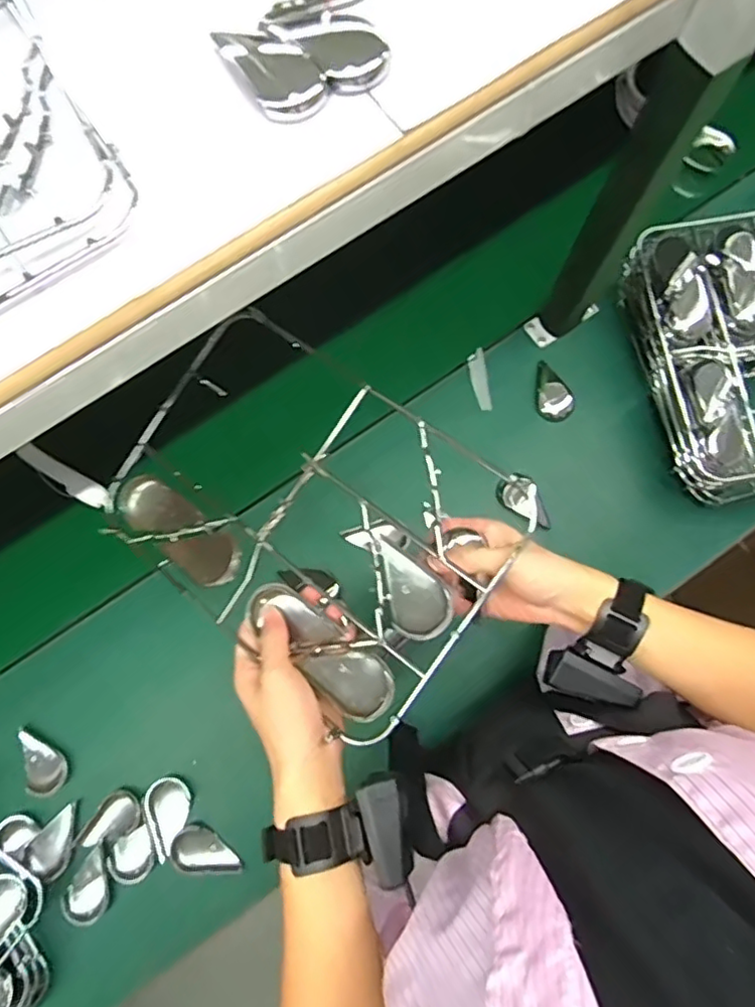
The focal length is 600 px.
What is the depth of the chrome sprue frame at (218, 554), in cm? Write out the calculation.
Endpoints: (155, 410), (462, 638)
Real size ≈ 31.3 cm
Size in the image = √((462 - 155)² + (638 - 410)²) = 382 px
Distance = focal length · real size / size in the image = 600 · 31.3 / 382 = 49.2 cm
